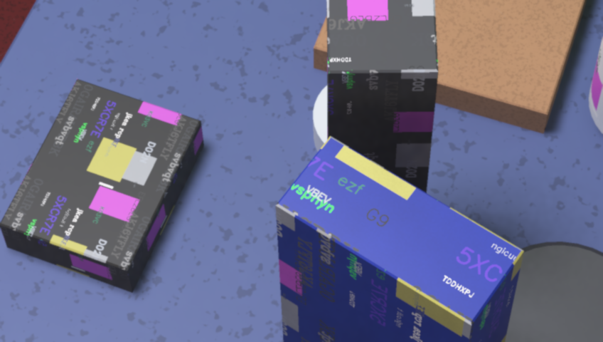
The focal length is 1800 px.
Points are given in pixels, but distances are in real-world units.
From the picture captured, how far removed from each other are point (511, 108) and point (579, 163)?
45 mm

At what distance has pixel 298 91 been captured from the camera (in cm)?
93.3

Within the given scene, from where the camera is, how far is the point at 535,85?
2.981 ft

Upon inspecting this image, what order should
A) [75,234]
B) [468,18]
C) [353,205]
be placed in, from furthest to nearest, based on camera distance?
[468,18]
[75,234]
[353,205]

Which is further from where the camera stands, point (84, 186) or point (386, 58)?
point (84, 186)

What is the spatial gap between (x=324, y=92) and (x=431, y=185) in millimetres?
72

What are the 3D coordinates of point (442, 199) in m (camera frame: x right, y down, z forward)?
(0.071, 0.014, 0.902)

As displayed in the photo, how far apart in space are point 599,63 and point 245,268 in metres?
0.20

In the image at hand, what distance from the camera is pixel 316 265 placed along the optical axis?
0.73 metres

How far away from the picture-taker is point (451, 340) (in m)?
0.70

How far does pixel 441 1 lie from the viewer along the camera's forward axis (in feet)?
3.06

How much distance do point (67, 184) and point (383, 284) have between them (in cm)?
23.4

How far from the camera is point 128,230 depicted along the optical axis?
2.841 feet

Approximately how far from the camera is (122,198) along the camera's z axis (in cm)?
87.5

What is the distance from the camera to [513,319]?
2.725 ft

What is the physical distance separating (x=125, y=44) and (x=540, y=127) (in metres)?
0.22

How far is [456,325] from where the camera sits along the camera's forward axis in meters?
0.69

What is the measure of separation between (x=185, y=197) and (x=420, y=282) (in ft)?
0.80

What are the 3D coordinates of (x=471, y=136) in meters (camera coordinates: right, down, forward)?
(0.087, -0.018, 0.919)

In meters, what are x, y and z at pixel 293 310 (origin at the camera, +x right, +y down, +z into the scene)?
(-0.004, 0.061, 0.782)

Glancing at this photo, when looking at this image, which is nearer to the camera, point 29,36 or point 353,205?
point 353,205

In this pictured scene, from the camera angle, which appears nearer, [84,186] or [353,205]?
[353,205]

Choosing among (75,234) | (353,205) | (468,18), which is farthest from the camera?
(468,18)
